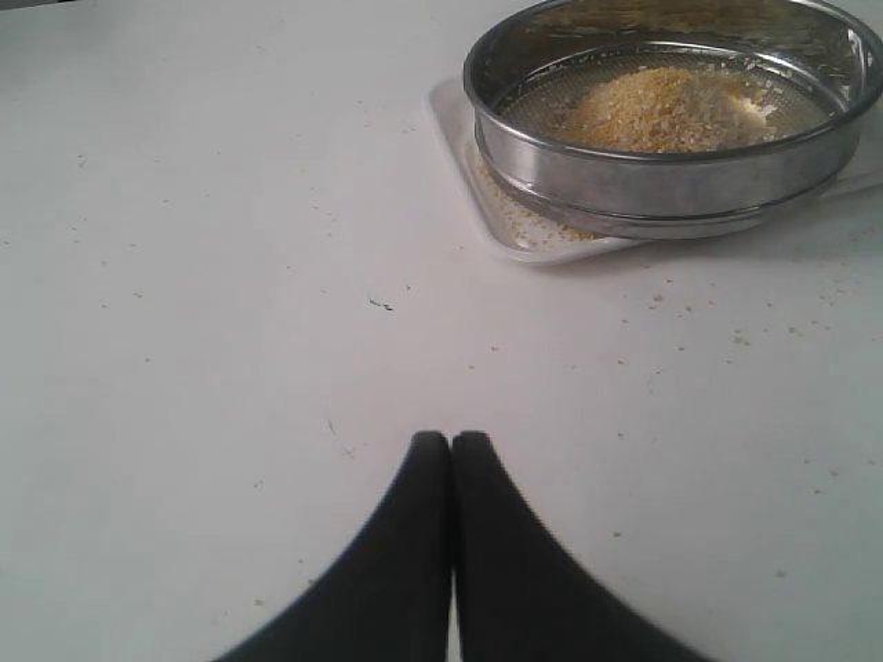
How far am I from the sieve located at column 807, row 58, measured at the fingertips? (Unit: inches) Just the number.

15.0

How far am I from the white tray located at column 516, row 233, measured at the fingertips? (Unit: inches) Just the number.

9.6

